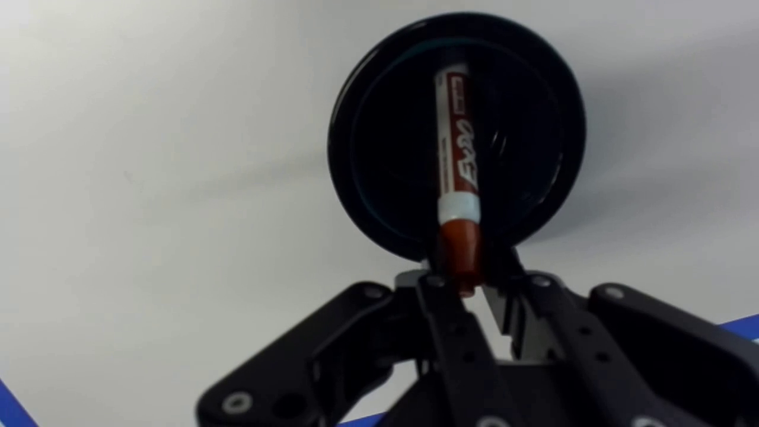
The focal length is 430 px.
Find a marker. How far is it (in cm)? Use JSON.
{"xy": [457, 202], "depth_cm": 17.0}
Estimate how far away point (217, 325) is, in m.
0.309
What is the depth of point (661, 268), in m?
0.303
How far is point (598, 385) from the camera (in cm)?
7.8
